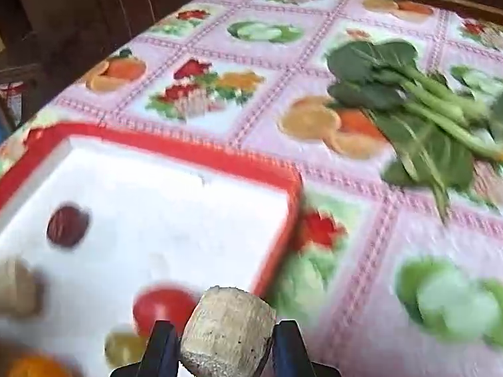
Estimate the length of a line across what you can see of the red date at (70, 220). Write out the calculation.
Physical size ≈ 2.9 cm
Endpoints: (57, 246), (78, 205)
Size in the image = √((78 − 57)² + (246 − 205)²) = 46 px
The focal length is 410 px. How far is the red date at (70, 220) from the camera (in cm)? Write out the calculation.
Depth = focal length × physical size / size in the image = 410 × 2.9 / 46 = 25.8 cm
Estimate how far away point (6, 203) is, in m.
0.27
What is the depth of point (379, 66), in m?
0.30
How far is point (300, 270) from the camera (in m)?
0.22
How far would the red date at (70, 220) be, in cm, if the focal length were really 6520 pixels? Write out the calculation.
Depth = focal length × physical size / size in the image = 6520 × 2.9 / 46 = 411.0 cm
